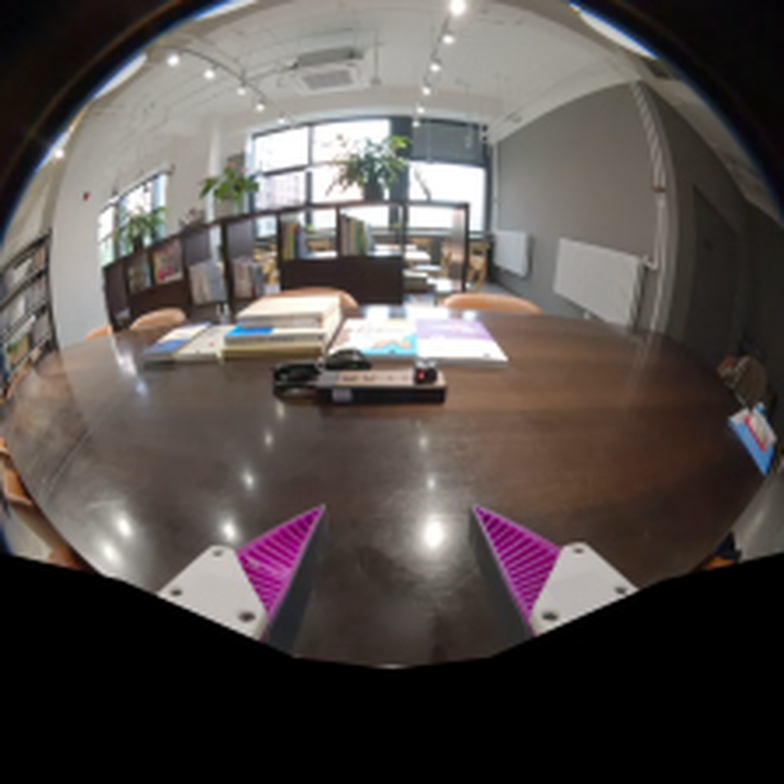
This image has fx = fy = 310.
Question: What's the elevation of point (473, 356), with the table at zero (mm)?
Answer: 17

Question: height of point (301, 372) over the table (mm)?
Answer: 24

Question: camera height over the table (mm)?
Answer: 279

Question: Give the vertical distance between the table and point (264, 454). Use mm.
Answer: 0

